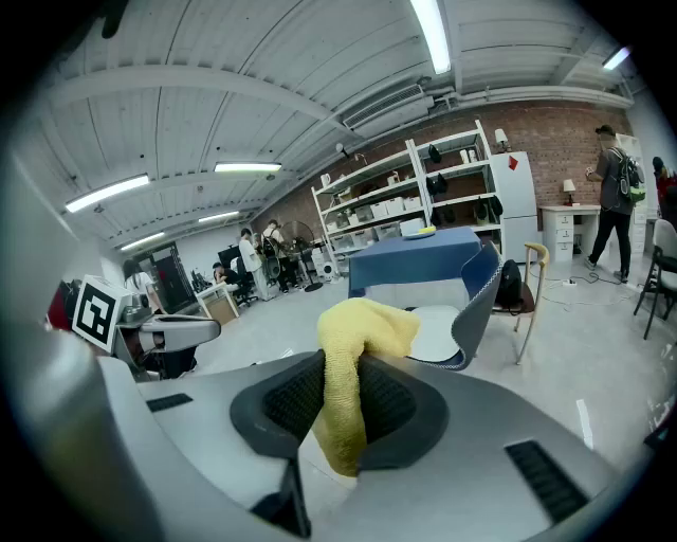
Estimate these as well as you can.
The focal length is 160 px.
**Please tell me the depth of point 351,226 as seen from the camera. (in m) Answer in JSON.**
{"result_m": 2.86}

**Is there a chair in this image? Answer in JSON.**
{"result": true}

